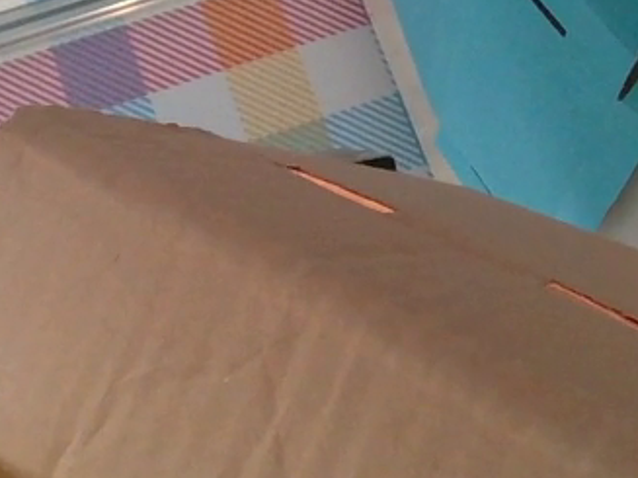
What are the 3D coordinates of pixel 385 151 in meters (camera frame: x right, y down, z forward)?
(0.072, -0.098, 0.851)

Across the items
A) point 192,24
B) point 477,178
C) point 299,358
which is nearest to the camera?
point 299,358

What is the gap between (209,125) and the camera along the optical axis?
0.83 meters

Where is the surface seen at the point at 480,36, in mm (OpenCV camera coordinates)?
(103, -130, 488)

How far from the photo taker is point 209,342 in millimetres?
77

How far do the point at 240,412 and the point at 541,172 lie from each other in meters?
0.45

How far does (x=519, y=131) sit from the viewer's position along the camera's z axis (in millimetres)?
496

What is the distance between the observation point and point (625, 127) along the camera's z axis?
396 mm

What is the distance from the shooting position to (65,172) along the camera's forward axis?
8.7 cm

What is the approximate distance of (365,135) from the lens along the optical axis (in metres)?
0.85

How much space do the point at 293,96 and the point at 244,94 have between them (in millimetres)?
54

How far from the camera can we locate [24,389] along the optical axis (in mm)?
87

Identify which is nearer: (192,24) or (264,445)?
(264,445)

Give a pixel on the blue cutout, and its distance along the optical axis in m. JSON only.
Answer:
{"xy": [535, 38], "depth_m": 0.431}

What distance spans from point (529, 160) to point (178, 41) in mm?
481

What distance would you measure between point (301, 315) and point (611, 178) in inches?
15.52

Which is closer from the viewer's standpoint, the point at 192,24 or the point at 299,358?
the point at 299,358

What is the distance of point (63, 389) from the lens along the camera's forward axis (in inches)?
3.33
